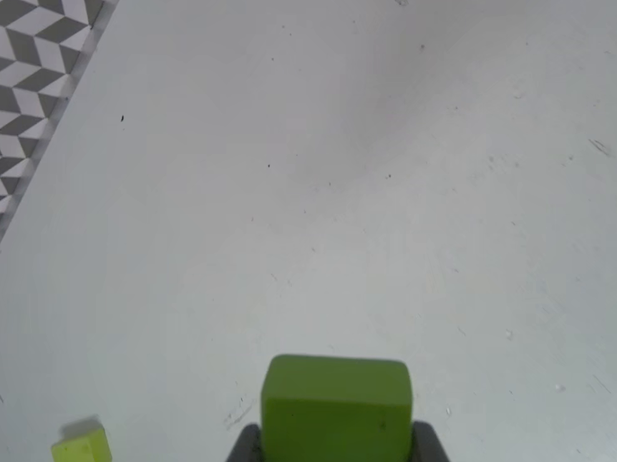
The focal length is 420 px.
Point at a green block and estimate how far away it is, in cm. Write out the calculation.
Pixel: (334, 403)
Endpoints: (264, 459), (407, 459)
Size in pixels = 407 - 264 = 143 px
Actual size ≈ 2.7 cm
Distance from the camera = focal length · actual size / size in pixels = 420 · 2.7 / 143 = 7.9 cm
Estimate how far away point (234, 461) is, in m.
0.080
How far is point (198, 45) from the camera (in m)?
0.295
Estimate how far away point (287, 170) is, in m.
0.265
